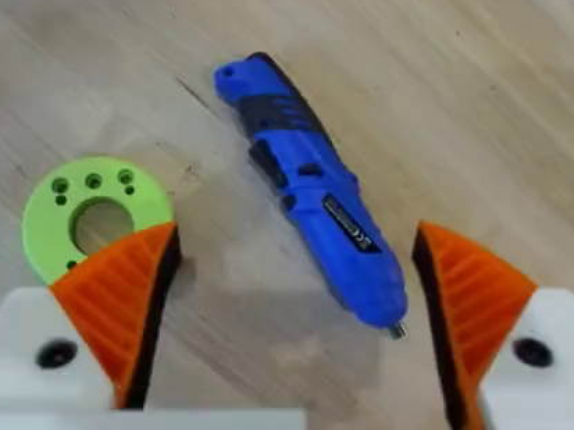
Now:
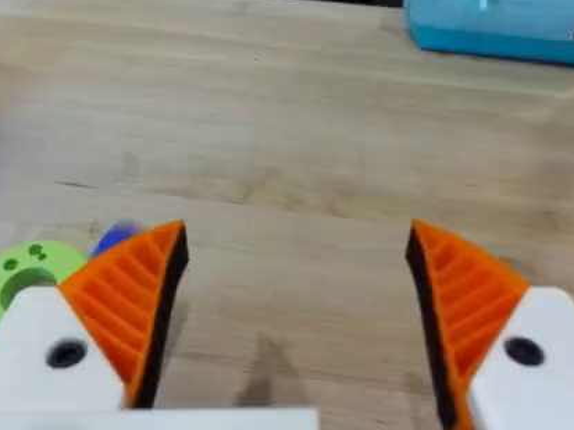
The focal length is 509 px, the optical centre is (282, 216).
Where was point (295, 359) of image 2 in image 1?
out of view
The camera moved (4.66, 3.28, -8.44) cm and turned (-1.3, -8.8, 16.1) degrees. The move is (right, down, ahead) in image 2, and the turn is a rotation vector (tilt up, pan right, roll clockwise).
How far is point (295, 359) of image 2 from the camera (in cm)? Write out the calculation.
In image 1: out of view, so can't triangulate
Estimated depth: about 26.5 cm
